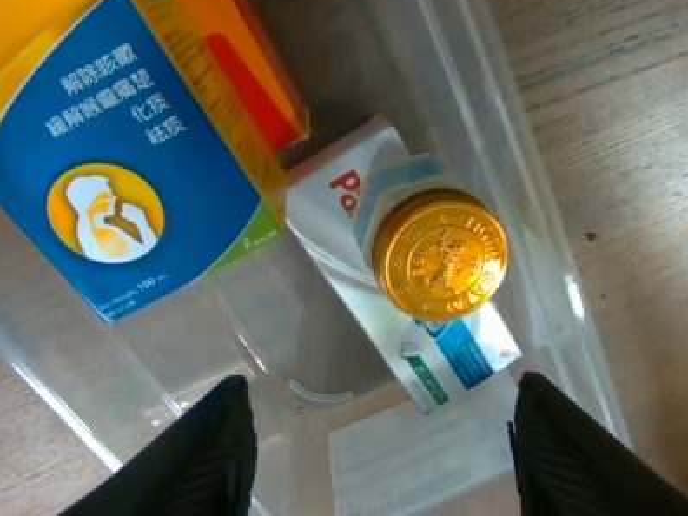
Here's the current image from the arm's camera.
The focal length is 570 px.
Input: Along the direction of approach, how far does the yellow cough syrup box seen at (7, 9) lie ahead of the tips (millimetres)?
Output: 50 millimetres.
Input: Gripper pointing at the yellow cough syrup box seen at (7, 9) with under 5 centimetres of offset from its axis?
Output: No.
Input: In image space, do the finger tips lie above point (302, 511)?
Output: Yes.
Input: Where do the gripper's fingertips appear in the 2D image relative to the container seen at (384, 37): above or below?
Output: Below.
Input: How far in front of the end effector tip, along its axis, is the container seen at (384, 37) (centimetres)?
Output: 14.9 centimetres.
